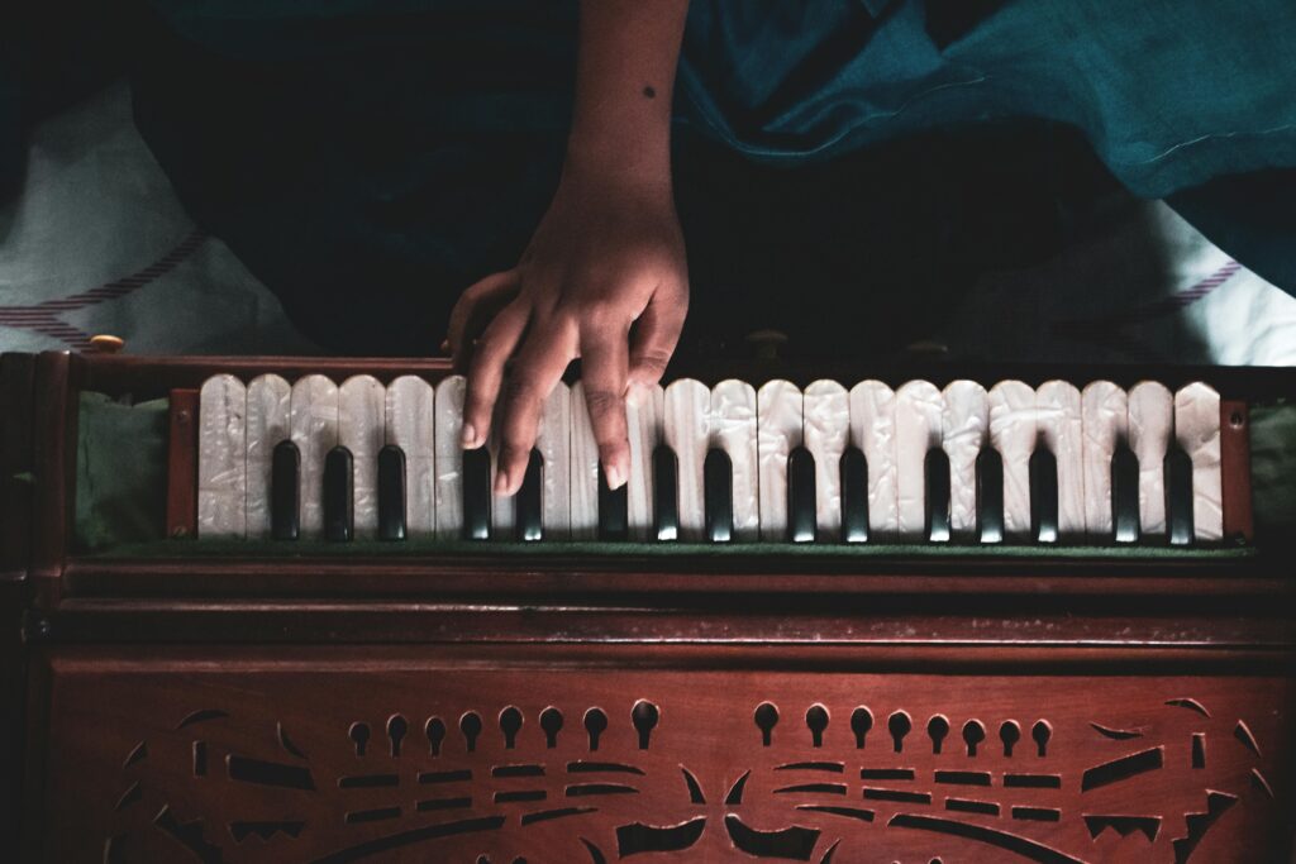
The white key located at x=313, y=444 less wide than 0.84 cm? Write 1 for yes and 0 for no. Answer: 0
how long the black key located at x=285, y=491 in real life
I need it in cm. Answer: Along its longest axis, the black key located at x=285, y=491 measures 4.4 cm.
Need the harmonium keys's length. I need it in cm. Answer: In the real world, the longest dimension of the harmonium keys is about 48.5 cm.
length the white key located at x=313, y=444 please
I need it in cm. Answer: The real-world length of the white key located at x=313, y=444 comes to approximately 7.4 cm.
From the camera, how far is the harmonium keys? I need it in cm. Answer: The harmonium keys have a depth from the camera of 65.9 cm.
